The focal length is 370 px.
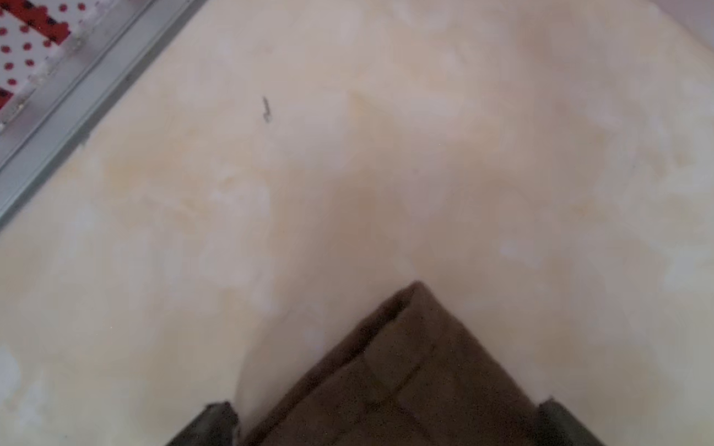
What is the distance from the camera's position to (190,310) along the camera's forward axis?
10.8cm

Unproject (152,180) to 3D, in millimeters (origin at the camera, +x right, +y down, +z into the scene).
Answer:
(-59, -12, 112)

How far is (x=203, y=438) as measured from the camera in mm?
88

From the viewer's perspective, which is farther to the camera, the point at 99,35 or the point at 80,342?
the point at 99,35

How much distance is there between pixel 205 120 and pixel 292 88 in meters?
0.027

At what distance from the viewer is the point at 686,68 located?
10.6cm

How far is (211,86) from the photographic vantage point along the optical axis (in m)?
0.114

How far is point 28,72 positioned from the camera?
166 mm

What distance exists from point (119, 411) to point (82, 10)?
0.509 feet

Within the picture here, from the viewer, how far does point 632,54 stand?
10.8cm

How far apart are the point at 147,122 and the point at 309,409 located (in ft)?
0.297

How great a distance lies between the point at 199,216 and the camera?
11.1cm

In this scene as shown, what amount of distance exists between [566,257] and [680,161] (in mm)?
45

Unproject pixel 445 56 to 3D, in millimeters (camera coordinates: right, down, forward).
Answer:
(28, -48, 111)

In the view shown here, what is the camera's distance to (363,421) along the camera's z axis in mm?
101

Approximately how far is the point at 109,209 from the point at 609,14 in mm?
160

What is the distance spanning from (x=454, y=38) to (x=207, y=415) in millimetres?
118

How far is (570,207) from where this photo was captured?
0.105 m

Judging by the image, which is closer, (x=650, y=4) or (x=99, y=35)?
(x=650, y=4)

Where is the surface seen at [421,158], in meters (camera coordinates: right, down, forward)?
(0.020, -0.018, 0.109)

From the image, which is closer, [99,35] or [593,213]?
[593,213]
